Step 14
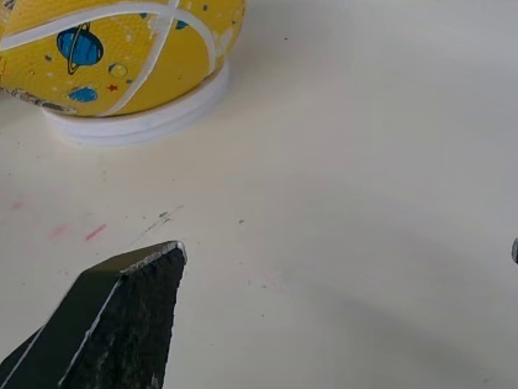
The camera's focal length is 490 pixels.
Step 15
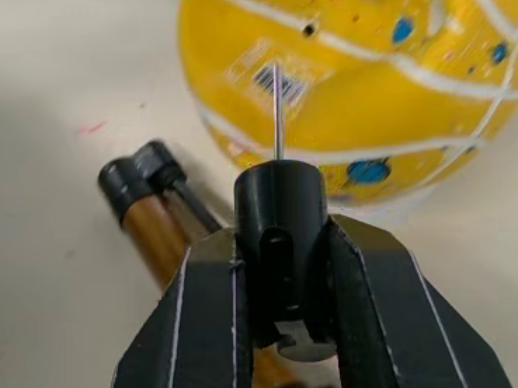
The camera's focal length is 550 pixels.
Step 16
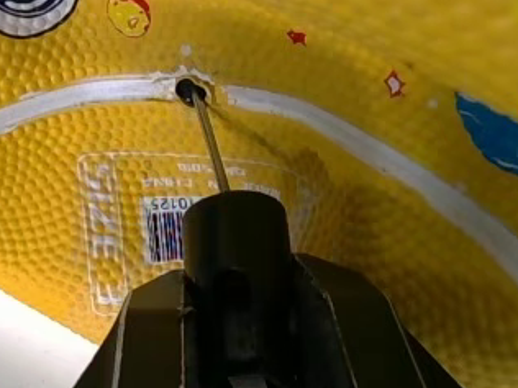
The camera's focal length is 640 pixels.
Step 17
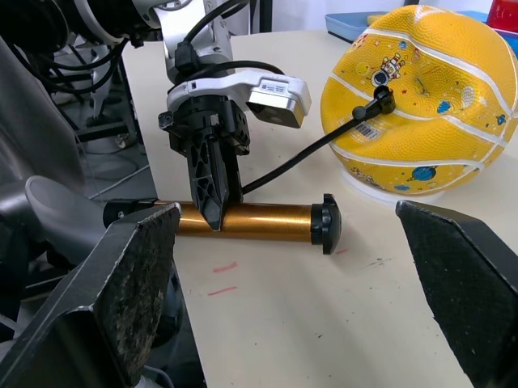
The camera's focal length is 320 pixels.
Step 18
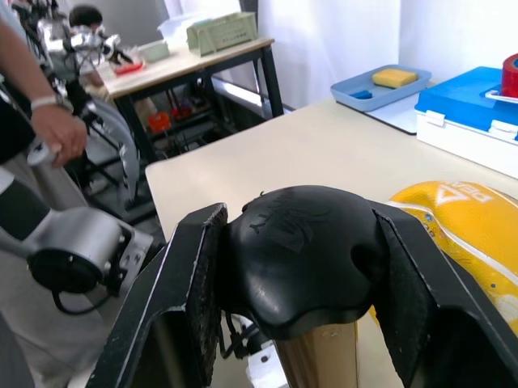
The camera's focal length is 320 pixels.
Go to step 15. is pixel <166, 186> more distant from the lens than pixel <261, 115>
yes
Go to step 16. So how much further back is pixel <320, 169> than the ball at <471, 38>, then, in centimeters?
approx. 5.8 cm
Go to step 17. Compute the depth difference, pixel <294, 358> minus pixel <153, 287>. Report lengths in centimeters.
approx. 12.0 cm
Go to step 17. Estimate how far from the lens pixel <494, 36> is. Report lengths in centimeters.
approx. 23.0 cm
